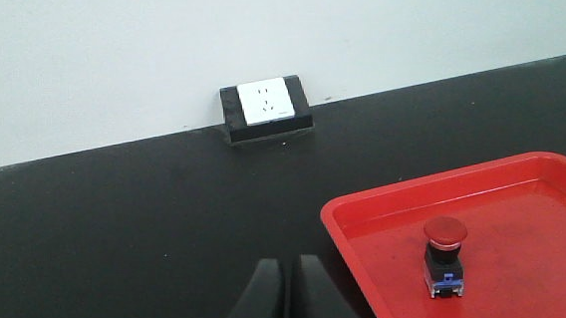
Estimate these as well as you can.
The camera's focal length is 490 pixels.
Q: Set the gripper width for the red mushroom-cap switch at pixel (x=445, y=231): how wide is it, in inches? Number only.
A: 1.4
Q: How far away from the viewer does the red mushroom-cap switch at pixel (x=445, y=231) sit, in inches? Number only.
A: 17.9
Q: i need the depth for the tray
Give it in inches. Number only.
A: 20.5
